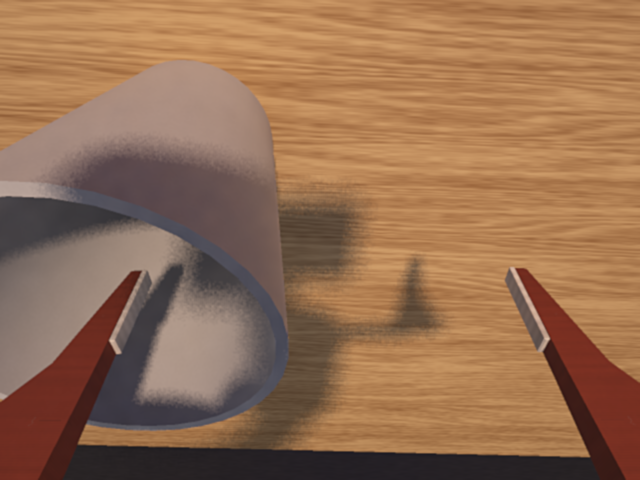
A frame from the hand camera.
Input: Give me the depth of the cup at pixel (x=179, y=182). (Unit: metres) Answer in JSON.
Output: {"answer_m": 0.084}
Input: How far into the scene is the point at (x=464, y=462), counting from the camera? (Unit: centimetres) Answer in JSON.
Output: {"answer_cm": 57.3}
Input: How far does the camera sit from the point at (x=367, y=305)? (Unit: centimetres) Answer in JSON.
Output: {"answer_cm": 24.1}
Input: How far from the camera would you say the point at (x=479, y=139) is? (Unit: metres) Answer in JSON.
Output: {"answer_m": 0.173}
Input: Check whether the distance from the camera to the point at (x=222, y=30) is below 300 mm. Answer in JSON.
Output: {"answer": true}
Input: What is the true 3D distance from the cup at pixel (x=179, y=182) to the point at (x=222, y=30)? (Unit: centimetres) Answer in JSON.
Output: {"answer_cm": 8.8}
